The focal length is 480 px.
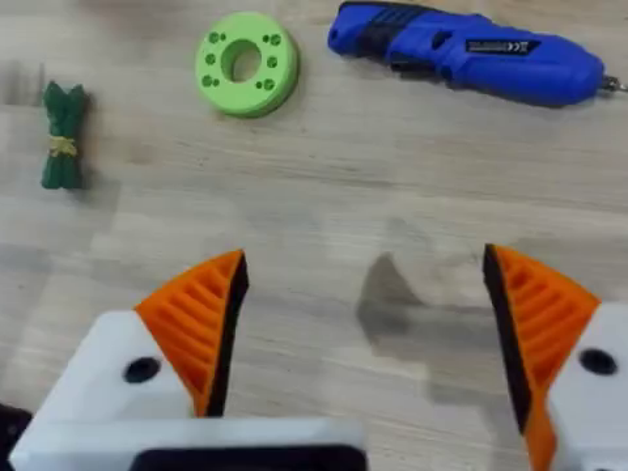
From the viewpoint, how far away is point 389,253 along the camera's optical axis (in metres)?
0.385

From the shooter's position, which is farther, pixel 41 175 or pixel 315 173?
pixel 41 175

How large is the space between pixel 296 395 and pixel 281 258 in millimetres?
115

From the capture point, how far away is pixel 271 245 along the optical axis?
0.416 m

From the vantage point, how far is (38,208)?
1.607 feet

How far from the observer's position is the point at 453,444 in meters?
0.364

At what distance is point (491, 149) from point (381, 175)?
0.293 feet

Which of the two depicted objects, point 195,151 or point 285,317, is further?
point 195,151

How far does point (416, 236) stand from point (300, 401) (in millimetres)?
167

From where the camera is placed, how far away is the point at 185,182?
444mm

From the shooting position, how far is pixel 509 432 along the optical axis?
0.351m

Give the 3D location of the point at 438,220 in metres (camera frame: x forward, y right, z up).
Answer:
(0.375, 0.100, 0.012)

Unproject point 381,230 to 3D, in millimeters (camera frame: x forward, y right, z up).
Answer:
(388, 55, 4)

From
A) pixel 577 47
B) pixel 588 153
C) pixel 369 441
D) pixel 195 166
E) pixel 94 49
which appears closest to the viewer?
pixel 577 47

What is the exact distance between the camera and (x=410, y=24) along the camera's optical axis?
0.347 metres

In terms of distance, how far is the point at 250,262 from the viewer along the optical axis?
421 millimetres

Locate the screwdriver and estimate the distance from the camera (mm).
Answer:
(467, 52), 331 mm

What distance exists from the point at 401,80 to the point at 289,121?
10.1 centimetres
